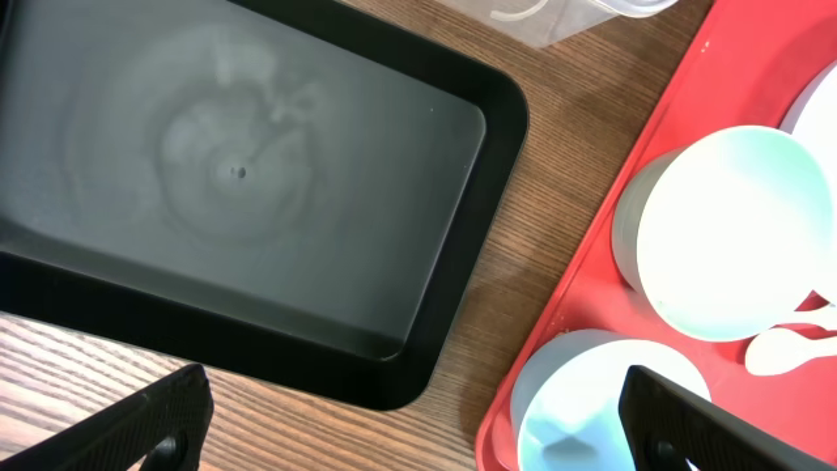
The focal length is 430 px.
**In a straight line, how far is the red tray at (763, 47) from the fingertips?**
31.2 cm.

**How far is the spoon at (780, 351) in front of your fingers, counting only the direction they point?**
15.8 cm.

**How far ahead of the fingertips is the white cup at (725, 217), measured along the gripper's pointing direction?**
18.0 cm.

